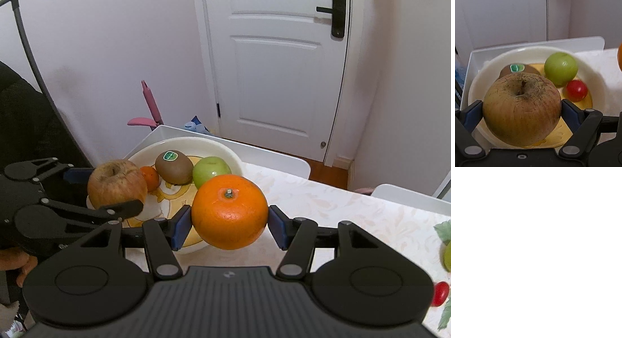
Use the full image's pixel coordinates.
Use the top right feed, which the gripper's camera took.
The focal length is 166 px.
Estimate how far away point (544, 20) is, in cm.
122.0
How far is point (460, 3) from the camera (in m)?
1.051
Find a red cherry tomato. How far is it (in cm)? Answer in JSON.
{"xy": [576, 90], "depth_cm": 22.5}
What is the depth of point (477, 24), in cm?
117.8
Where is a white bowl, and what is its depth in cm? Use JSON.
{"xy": [599, 88], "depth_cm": 22.6}
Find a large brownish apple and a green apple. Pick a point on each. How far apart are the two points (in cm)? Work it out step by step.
Large brownish apple: at (522, 106), depth ~ 11.8 cm
Green apple: at (561, 68), depth ~ 23.6 cm
Gap across the image ~ 6.2 cm
Depth gap = 23.6 - 11.8 = 11.8 cm
Distance = sqrt(gap across the image**2 + depth gap**2) = sqrt(6.2**2 + 11.8**2) = 13.3 cm
